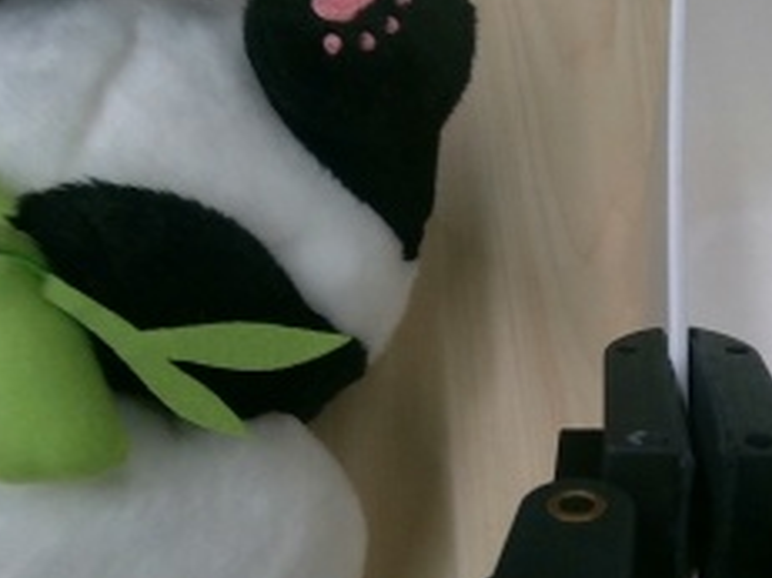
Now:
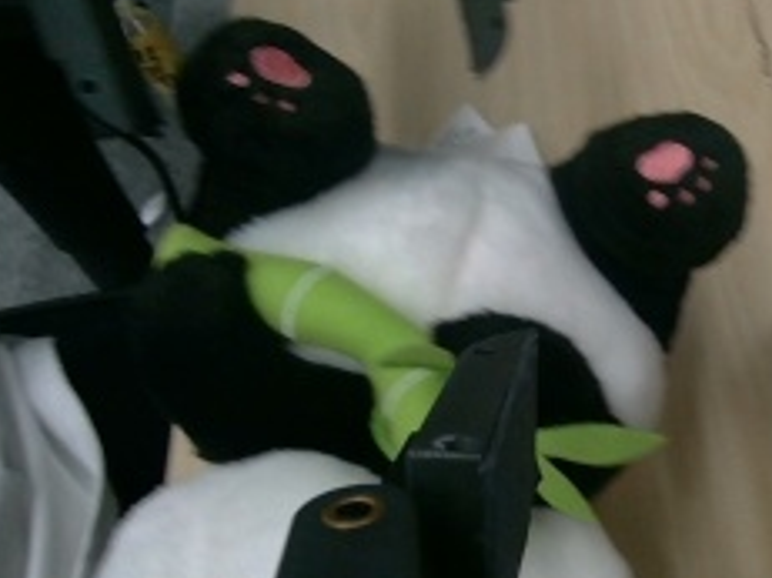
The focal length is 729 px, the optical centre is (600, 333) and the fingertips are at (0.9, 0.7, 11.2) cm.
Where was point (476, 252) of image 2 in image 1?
[113, 108]
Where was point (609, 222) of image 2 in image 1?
[280, 73]
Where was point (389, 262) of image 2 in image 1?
out of view
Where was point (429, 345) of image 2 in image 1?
out of view
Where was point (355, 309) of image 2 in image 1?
out of view
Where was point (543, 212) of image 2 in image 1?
[222, 61]
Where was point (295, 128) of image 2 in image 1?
out of view
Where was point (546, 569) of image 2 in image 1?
[182, 492]
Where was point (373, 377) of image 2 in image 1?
out of view
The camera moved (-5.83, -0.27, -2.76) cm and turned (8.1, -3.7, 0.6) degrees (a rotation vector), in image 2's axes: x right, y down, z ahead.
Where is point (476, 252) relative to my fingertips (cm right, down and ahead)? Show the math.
Same point in image 1: (113, 108)
Lens distortion: small
Without the rotation = (113, 108) rotated by (-8.1, 3.7, -0.6) degrees = (190, 228)
Shift in x = 190 - 476 = -286 px
Pixels from centre = 190 - 600 = -410 px
Depth = (focal length · move right - pixels from centre · move ahead) / shift = (729 · (-5.83) - (-410) · (-2.76)) / (-286) = (-4250.07 - 1131.6) / (-286) = -5381.67 / (-286) = 18.8 cm
Right of the camera = (x - centre x) · depth / focal length = (476 - 600) · 18.8 / 729 = -3.2 cm
Down from the camera = (y - centre y) · depth / focal length = (252 - 333) · 18.8 / 729 = -2.1 cm
Offset = (right, down, depth) - fingertips = (-3.2, -2.1, 18.8) - (0.9, 0.7, 11.2) = (-4.1, -2.8, 7.6) cm
If I closed now, would that point be between the fingertips? no
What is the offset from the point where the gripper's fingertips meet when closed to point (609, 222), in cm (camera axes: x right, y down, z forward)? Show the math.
Same point in image 1: (280, 73)
Lens distortion: small
Without the rotation = (280, 73) rotated by (-8.1, 3.7, -0.6) degrees = (344, 192)
Shift in x = 344 - 609 = -265 px
Pixels from centre = 344 - 600 = -256 px
Depth = (focal length · move right - pixels from centre · move ahead) / shift = (729 · (-5.83) - (-256) · (-2.76)) / (-265) = (-4250.07 - 706.56) / (-265) = -4956.63 / (-265) = 18.7 cm
Right of the camera = (x - centre x) · depth / focal length = (609 - 600) · 18.7 / 729 = 0.2 cm
Down from the camera = (y - centre y) · depth / focal length = (222 - 333) · 18.7 / 729 = -2.8 cm
Offset = (right, down, depth) - fingertips = (0.2, -2.8, 18.7) - (0.9, 0.7, 11.2) = (-0.7, -3.5, 7.5) cm
If I closed now, would that point be between the fingertips? no
